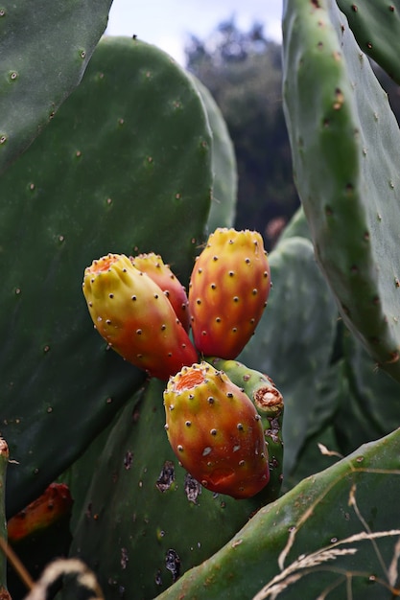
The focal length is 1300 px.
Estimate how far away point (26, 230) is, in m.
0.75
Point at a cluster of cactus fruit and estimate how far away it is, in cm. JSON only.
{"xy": [173, 357], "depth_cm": 69.6}
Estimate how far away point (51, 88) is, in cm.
65.3
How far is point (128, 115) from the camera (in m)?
0.78
